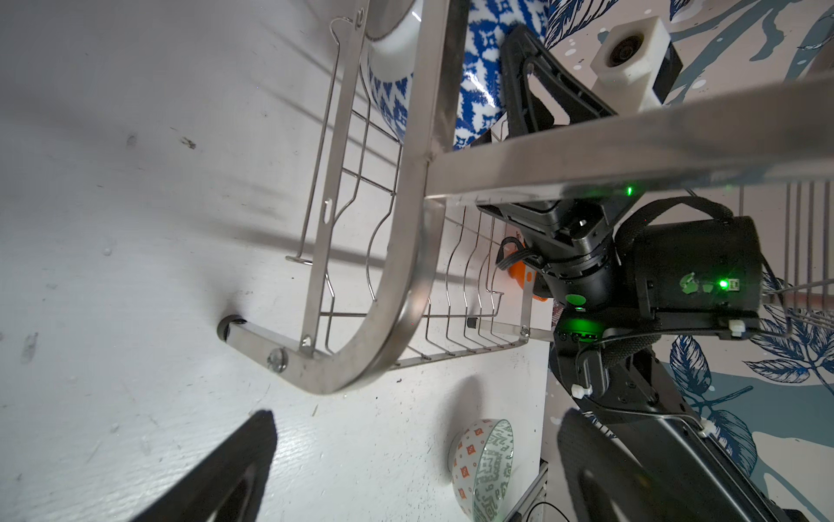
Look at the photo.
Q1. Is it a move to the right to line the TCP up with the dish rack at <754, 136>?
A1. Yes

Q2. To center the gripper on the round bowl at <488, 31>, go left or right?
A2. right

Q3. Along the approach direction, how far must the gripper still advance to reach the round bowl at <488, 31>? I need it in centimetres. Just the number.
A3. 10.3

